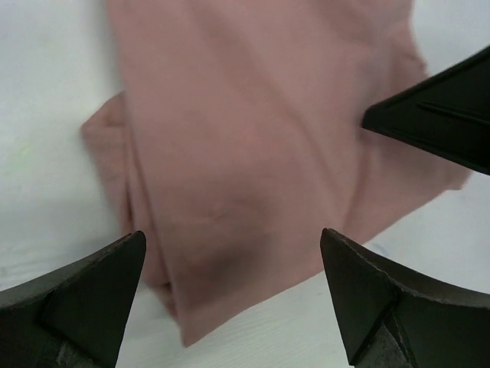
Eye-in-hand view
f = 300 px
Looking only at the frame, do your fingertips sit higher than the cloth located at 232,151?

No.

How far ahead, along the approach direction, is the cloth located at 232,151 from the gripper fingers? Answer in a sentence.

For the fingertips to be even with the cloth located at 232,151, the arm must advance 6.0 cm.

